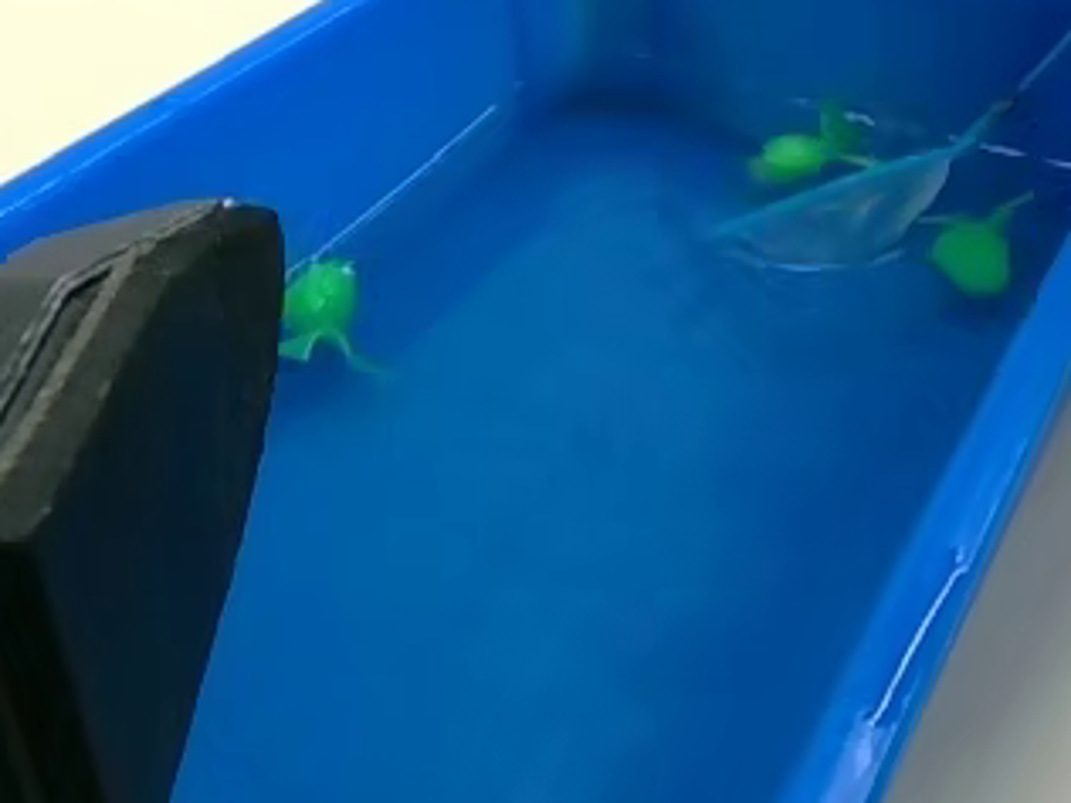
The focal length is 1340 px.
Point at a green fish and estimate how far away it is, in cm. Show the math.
Position in the image: (798, 157)
Edges: (749, 168), (860, 126)
Size in pixels = √((860 − 749)² + (168 − 126)²) = 119 px
True size ≈ 3.4 cm
Distance from the camera = focal length × true size / size in pixels = 1340 × 3.4 / 119 = 38.3 cm
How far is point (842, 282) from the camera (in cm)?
34.1
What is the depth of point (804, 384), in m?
0.309
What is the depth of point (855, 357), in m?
0.317
